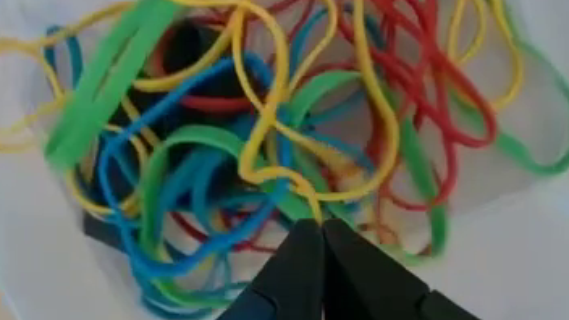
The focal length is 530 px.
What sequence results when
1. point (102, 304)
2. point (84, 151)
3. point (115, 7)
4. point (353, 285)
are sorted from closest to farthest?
point (353, 285), point (84, 151), point (115, 7), point (102, 304)

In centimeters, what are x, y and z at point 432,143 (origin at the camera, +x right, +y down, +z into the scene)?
(5.0, -0.6, 18.1)

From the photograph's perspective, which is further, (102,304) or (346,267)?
(102,304)

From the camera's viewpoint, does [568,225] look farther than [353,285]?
Yes

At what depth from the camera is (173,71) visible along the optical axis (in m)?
0.159

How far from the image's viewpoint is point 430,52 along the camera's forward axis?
0.165 m

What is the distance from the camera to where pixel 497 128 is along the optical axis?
17.3 centimetres

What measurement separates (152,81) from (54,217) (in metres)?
0.078

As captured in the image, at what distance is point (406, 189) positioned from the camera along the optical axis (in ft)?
0.600

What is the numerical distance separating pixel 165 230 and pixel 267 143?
0.176ft

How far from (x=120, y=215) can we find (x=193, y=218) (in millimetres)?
26

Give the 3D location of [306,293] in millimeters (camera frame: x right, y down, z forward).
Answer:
(3, 18, 73)

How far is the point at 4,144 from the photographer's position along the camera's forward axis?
0.191 meters

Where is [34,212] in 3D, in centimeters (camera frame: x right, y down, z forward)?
(-9.6, 2.0, 19.5)

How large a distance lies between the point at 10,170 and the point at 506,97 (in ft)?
0.592

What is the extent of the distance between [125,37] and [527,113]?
13.5 centimetres

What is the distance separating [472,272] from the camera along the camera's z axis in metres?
0.193

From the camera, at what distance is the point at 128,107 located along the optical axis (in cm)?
15.8

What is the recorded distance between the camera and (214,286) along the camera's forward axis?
194 mm

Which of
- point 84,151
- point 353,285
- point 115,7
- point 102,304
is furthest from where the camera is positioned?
point 102,304

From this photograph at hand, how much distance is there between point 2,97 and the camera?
0.188 m

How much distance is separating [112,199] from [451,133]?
11.1 cm

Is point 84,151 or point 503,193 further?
point 503,193
